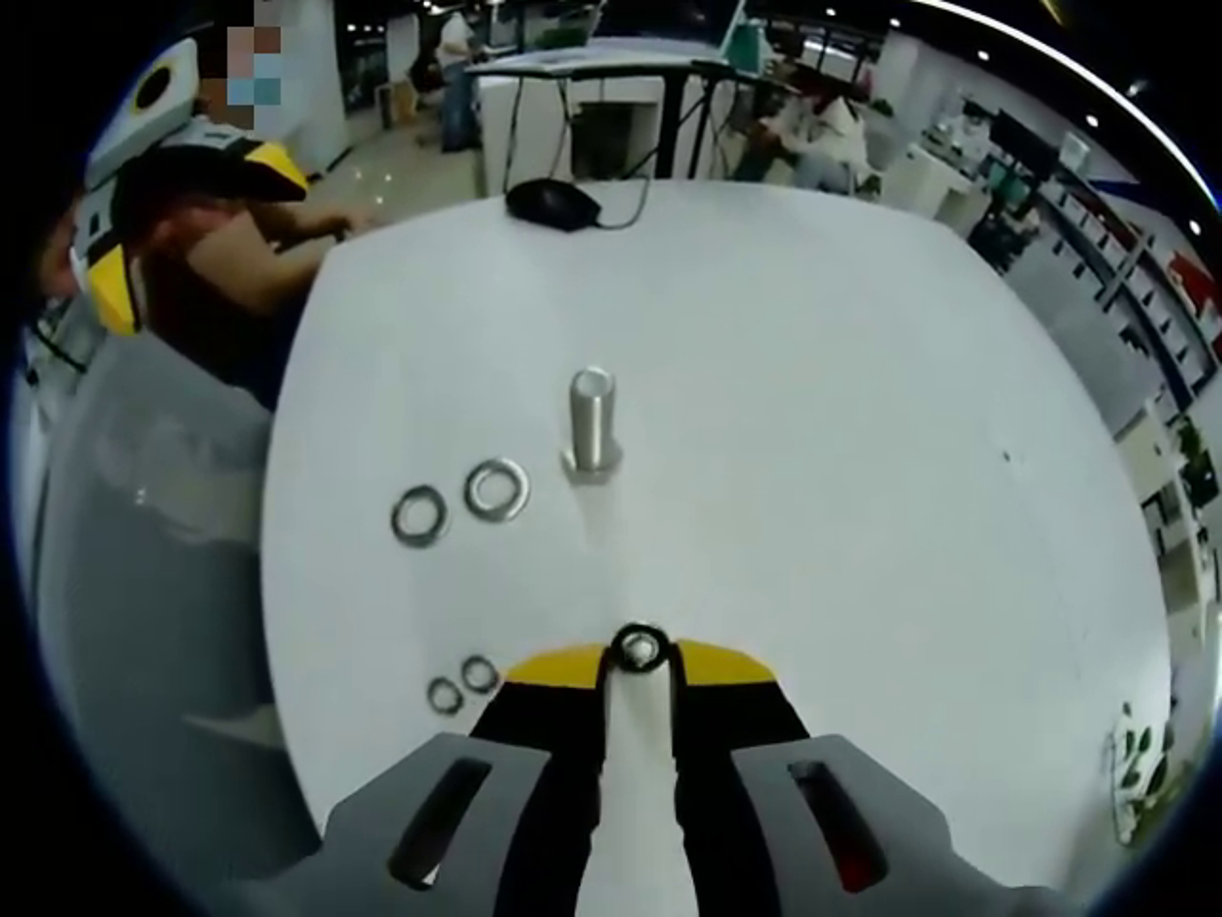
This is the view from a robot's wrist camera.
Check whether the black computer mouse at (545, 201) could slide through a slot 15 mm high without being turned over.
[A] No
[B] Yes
A
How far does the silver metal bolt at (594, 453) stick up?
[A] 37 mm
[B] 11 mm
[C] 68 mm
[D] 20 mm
C
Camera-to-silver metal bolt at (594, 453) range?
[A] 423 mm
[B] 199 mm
B
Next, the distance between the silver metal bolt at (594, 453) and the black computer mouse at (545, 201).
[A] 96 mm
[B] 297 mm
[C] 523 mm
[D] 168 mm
B
